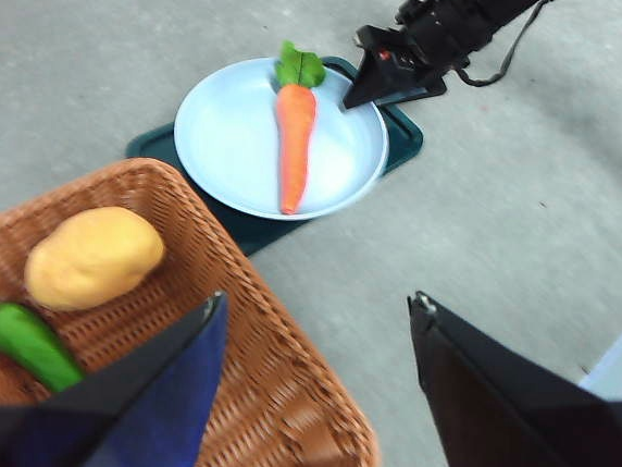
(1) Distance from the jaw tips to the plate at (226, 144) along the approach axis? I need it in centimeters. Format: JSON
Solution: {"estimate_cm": 38.2}
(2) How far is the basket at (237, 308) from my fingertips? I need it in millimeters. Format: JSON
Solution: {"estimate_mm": 251}
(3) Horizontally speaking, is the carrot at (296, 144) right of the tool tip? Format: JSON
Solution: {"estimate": false}
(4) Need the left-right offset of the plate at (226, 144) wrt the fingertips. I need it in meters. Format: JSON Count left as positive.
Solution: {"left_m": 0.095}
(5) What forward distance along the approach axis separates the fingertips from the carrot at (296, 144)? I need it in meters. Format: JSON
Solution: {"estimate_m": 0.369}
